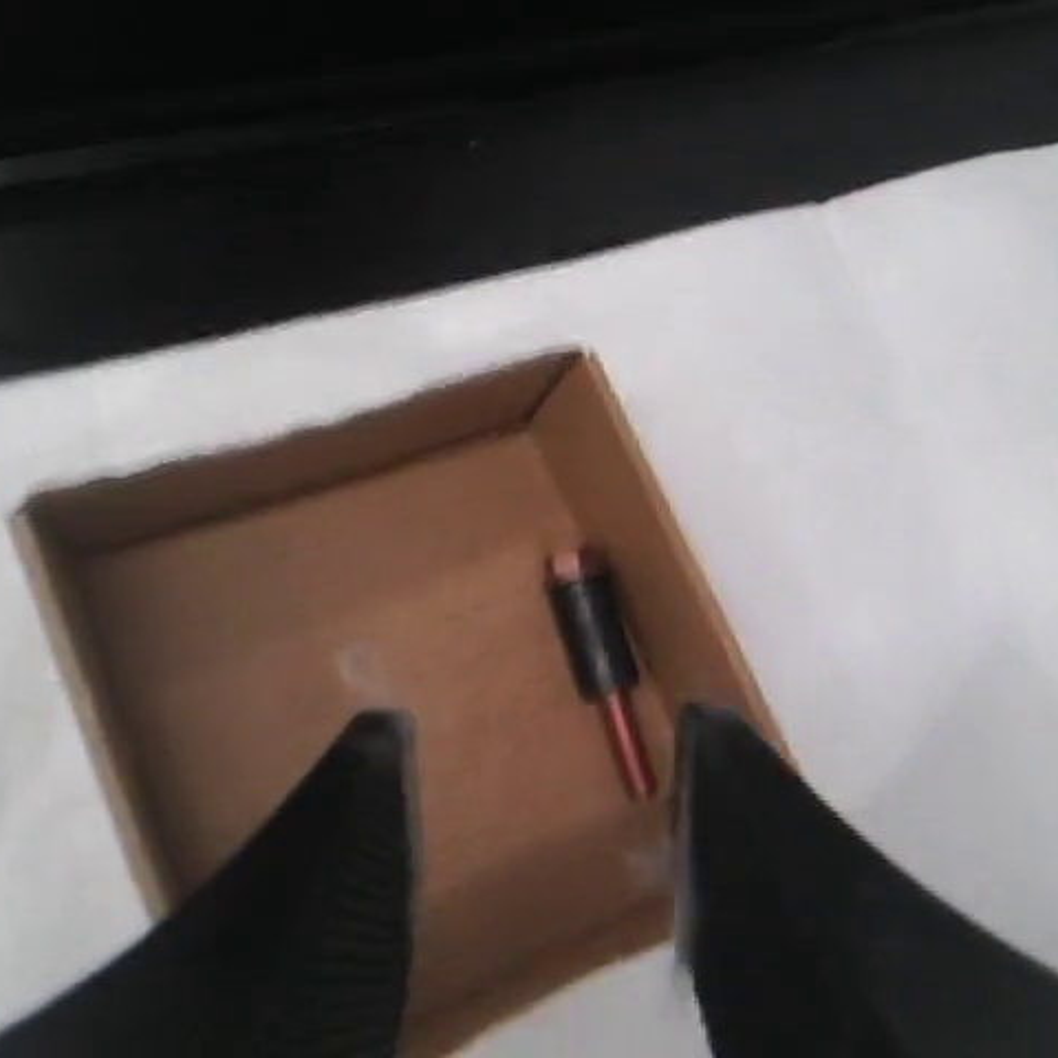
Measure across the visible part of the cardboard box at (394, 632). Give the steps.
Real span ≈ 14.6 cm
Endpoints: (322, 427), (526, 1003)
Span in the image = √((526 - 322)² + (1003 - 427)²) = 611 px
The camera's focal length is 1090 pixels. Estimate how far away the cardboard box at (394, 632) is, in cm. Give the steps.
Distance from the camera = focal length × real span / span in the image = 1090 × 14.6 / 611 = 26.0 cm
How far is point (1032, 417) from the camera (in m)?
0.36
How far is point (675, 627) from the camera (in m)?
0.28
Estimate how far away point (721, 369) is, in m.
0.34
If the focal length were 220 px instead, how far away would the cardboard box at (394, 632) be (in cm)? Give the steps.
Distance from the camera = focal length × real span / span in the image = 220 × 14.6 / 611 = 5.3 cm
